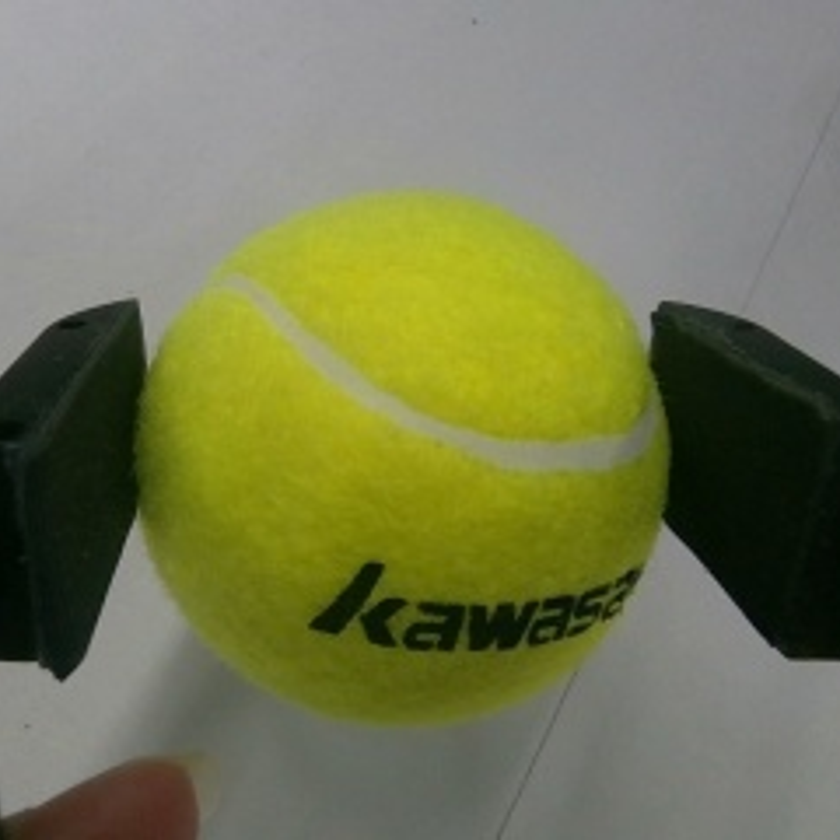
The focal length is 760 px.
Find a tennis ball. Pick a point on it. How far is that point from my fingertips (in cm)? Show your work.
Where the fingertips would meet: pixel (380, 387), depth ≈ 10.8 cm
Tennis ball: pixel (400, 460), depth ≈ 6.3 cm
Forward = object depth - fingertip depth = 6.3 - 10.8 = -4.5 cm
Right of the fingertips ≈ 0.0 cm
Down from the fingertips ≈ 0.8 cm
Total distance = sqrt(forward^2 + right^2 + down^2) = sqrt((-4.5)^2 + 0.0^2 + 0.8^2) = 4.6 cm
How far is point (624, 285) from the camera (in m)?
0.20
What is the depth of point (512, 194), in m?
0.20
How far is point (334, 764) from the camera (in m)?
0.14
